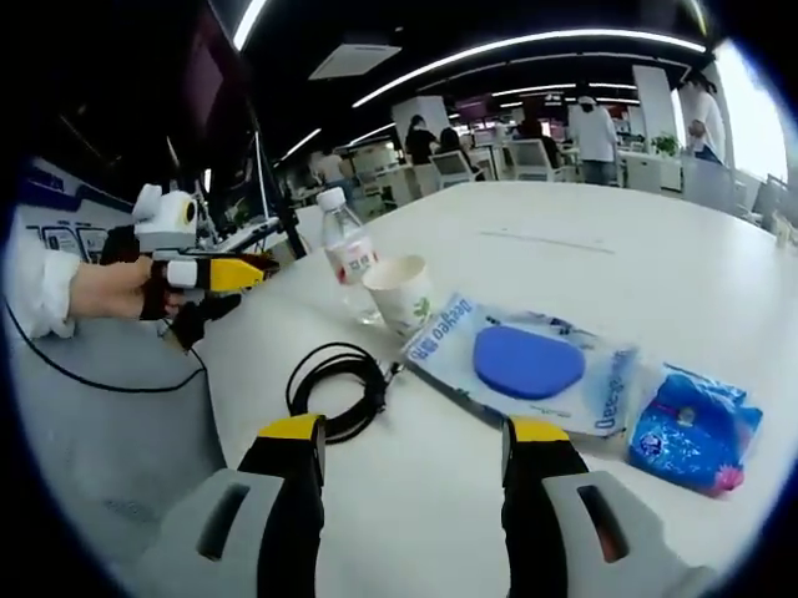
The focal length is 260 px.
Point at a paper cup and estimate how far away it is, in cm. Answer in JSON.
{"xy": [399, 294], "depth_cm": 24.9}
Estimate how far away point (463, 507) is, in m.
0.13
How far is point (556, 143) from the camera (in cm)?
214.3
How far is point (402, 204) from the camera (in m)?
4.27
